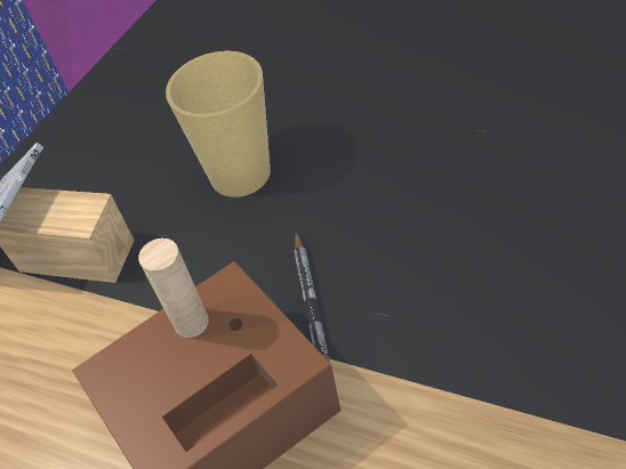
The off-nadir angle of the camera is 40°.
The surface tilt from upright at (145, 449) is 90°.
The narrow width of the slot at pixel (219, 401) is 2.6 cm.
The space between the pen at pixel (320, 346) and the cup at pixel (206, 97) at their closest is 5.5 cm.
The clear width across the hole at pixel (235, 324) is 0.9 cm.
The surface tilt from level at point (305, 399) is 90°.
